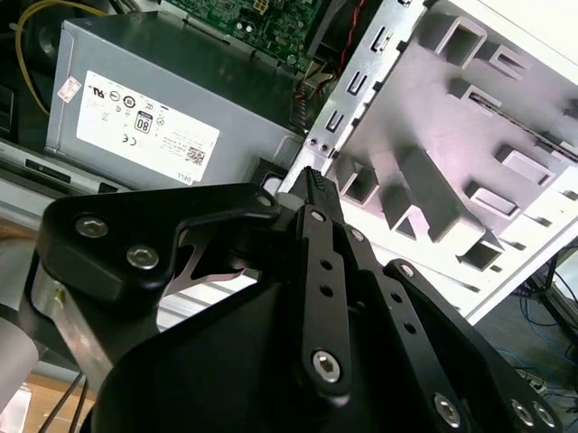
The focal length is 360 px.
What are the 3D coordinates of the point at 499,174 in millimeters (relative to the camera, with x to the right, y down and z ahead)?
(224, -41, 375)

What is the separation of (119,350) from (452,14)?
352mm

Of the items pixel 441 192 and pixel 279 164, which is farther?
pixel 441 192

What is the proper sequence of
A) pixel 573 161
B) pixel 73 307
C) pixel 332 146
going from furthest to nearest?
pixel 573 161, pixel 332 146, pixel 73 307

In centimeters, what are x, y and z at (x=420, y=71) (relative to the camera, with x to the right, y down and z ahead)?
(12.2, -13.0, 32.6)

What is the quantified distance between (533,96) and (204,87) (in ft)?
1.02

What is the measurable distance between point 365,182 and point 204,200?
28.3cm

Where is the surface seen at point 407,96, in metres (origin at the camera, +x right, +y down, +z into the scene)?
(0.114, -0.112, 0.339)

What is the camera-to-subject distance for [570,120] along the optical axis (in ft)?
1.12

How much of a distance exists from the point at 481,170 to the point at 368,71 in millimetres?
260

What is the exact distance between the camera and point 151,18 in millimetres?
266

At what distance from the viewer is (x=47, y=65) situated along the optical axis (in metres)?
0.33

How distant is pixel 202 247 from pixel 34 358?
427 mm

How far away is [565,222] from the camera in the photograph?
1.352ft

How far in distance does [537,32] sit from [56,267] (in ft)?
1.29

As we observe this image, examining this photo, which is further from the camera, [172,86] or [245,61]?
[245,61]

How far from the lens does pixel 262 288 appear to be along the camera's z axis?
0.09 metres

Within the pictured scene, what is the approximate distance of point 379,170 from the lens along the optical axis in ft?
1.24

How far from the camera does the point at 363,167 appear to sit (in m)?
0.37

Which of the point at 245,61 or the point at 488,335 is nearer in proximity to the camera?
the point at 245,61

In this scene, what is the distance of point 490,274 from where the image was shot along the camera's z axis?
0.46 m

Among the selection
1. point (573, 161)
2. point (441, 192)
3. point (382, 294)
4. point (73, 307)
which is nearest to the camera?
point (73, 307)

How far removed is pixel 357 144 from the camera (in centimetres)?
36.7
